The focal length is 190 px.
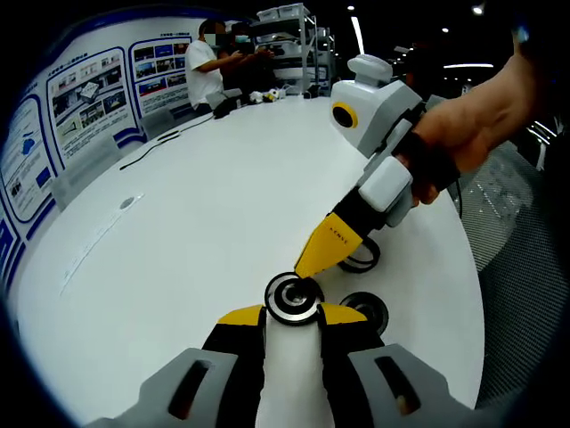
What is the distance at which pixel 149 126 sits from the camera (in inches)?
57.65

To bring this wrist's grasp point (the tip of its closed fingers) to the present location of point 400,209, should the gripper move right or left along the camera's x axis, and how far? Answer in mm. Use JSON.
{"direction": "right", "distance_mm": 73}

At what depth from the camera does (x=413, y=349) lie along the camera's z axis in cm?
10.3

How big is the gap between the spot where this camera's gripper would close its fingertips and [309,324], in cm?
3.5

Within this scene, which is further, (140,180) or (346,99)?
(140,180)

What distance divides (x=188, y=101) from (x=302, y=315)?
8.972ft

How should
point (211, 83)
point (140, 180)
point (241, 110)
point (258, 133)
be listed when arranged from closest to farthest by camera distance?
point (140, 180), point (258, 133), point (241, 110), point (211, 83)

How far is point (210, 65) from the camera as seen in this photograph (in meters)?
0.997

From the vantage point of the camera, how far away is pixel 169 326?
129 mm

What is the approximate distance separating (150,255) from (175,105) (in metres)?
2.447

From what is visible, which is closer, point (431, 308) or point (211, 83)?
point (431, 308)

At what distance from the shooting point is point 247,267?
18.0 centimetres

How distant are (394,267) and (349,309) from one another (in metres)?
0.101

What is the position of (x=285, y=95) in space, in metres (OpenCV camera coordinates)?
(-0.025, -0.984, 1.287)

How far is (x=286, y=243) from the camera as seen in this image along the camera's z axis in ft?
0.658

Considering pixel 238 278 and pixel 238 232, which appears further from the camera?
pixel 238 232

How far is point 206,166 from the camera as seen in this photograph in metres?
0.367

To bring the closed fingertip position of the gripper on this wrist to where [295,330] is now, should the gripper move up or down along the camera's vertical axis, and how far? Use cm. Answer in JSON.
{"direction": "down", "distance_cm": 3.0}

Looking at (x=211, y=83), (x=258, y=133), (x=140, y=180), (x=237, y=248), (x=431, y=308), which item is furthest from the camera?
(x=211, y=83)

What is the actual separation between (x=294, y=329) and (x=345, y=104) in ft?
0.622

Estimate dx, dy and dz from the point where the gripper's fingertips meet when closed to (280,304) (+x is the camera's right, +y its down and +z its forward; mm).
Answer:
(-10, 6, 16)

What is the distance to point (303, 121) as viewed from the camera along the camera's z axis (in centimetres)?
59.1

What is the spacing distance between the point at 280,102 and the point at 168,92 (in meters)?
1.667

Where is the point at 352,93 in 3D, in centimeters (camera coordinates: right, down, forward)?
(5.0, -9.9, 11.9)

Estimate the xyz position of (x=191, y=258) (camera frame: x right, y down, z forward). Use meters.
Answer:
(-0.109, 0.045, 0.191)

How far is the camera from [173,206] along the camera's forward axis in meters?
0.268

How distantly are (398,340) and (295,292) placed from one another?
9.9 cm
